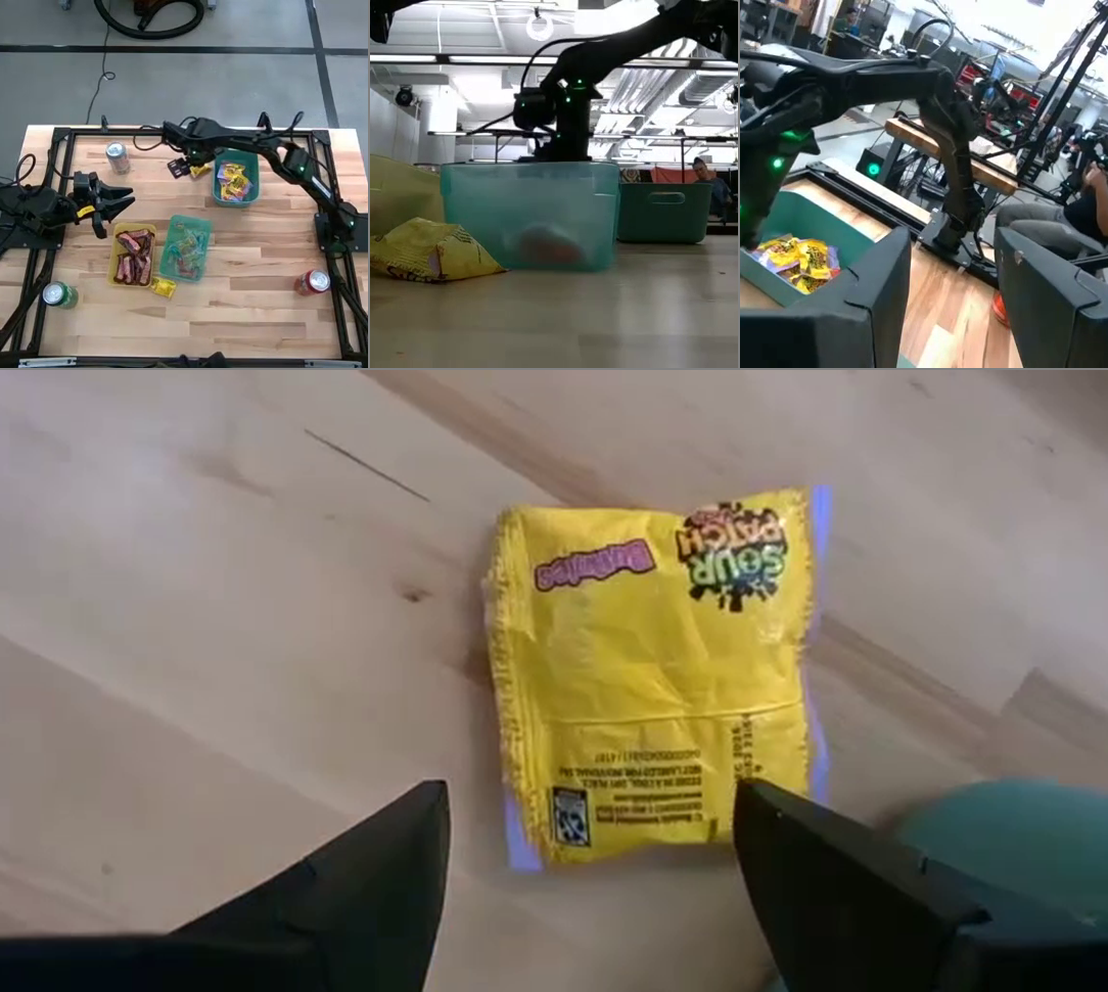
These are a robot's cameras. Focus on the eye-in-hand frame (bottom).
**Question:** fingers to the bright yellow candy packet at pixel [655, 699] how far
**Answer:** roughly 0.028 meters

